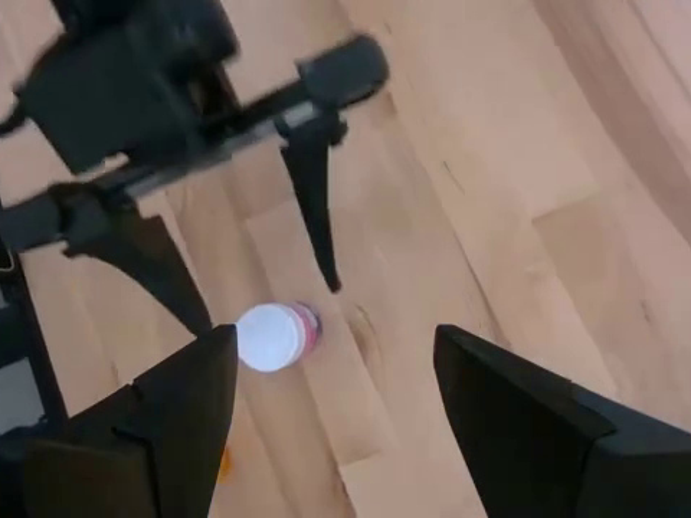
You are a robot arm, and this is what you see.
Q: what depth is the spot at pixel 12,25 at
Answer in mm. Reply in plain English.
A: About 397 millimetres.
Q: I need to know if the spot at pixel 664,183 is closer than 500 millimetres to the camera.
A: Yes
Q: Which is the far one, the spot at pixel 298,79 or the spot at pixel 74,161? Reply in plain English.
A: The spot at pixel 298,79.
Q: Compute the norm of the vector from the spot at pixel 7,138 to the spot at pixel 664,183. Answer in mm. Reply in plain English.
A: Around 507 millimetres, point to point.
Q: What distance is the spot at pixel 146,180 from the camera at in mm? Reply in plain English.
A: Depth: 208 millimetres.
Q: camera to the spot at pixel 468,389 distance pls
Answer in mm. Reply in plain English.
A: Looks like 92 millimetres.
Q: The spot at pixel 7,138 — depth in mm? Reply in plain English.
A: That's 388 millimetres.
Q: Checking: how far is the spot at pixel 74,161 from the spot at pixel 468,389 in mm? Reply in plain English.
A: It's about 135 millimetres.
